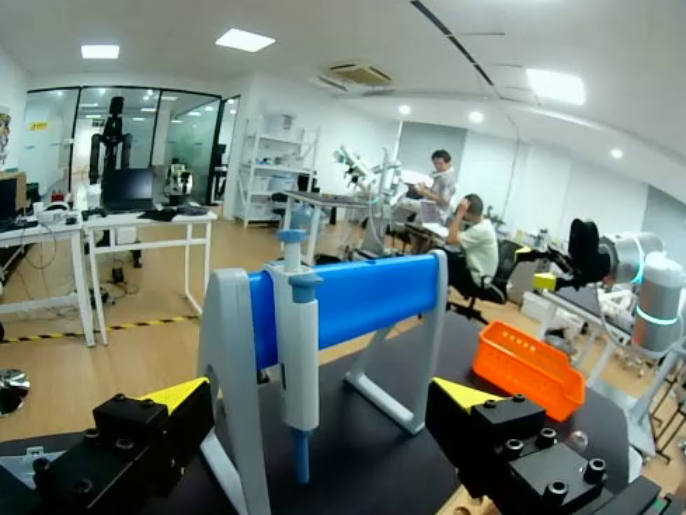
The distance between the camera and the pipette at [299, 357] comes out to 0.19 m.
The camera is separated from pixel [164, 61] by 3.27 m.
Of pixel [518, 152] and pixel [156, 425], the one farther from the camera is pixel [518, 152].
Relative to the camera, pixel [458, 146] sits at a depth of 5.39 m.
